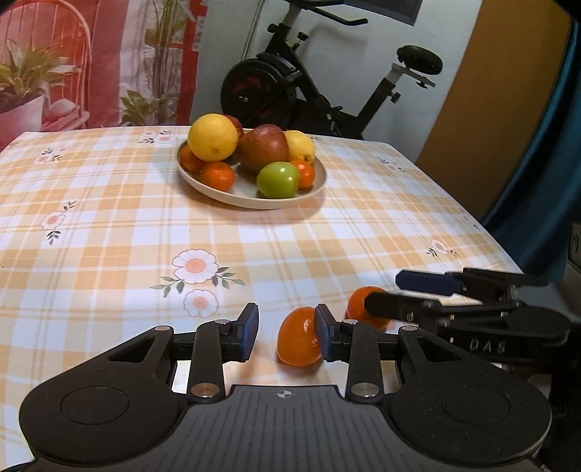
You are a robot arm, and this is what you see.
The z-distance from the camera to the green apple @ x=278, y=180 is 28.8 centimetres.
Seen from the camera, the exercise bike @ x=307, y=88 lies at a depth of 114.8 centimetres.
In this image, the depth of point x=461, y=90 is roughly 60.8 centimetres.
From the lens, point x=60, y=309 is about 15.6 centimetres away.
In camera coordinates, point x=184, y=223 has a depth of 26.0 centimetres.
From where the picture was taken, point x=115, y=224 is about 23.5 centimetres away.
In this photo, of point x=280, y=94 and point x=105, y=220, the one closer to the camera is point x=105, y=220.
